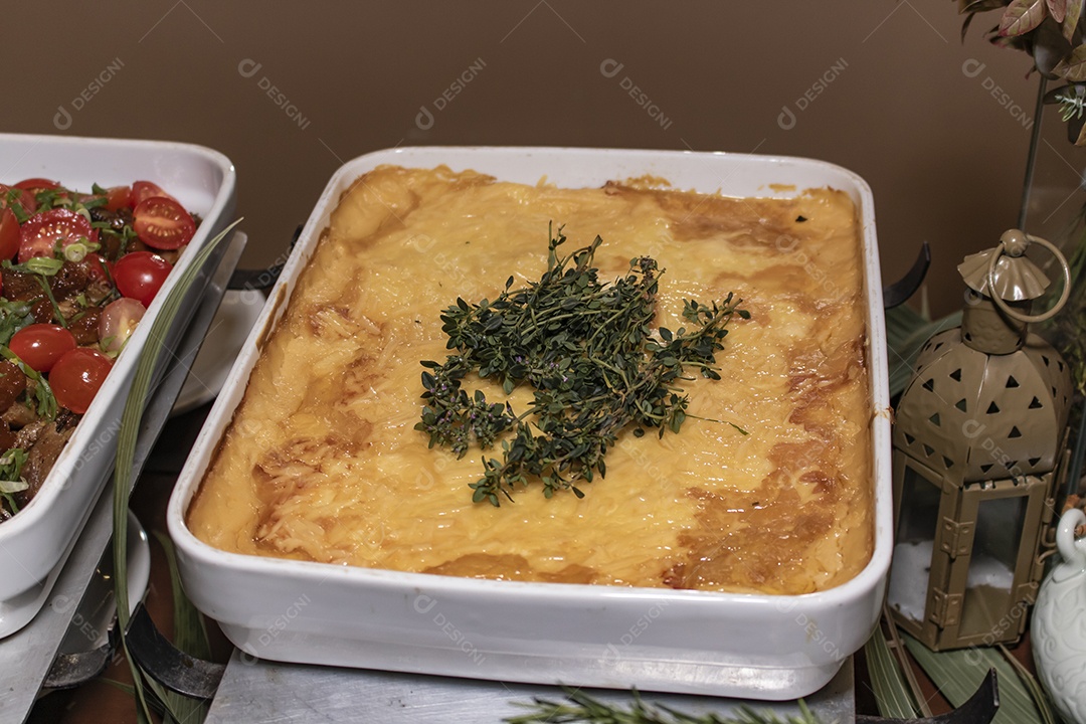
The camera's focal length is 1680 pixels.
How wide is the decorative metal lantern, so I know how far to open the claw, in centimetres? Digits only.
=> 7.5
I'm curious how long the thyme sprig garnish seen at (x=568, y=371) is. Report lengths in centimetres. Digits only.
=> 14.3
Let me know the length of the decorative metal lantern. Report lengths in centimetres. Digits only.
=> 18.6
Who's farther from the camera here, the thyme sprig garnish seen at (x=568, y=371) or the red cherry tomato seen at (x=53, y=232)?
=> red cherry tomato
